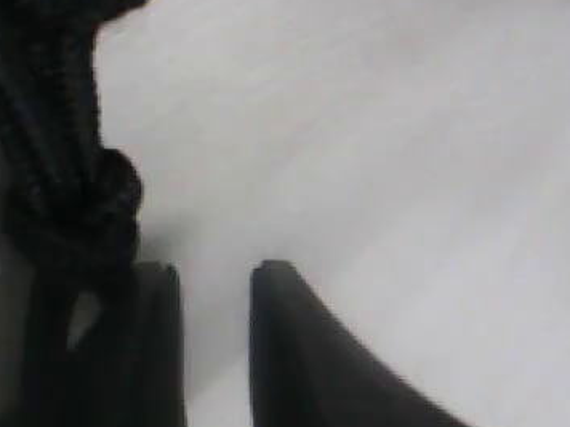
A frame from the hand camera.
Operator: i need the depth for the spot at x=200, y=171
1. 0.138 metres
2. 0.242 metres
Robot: 1
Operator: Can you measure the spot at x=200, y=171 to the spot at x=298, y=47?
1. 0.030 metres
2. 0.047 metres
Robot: 1
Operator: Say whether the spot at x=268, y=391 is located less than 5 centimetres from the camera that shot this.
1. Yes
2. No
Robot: 2
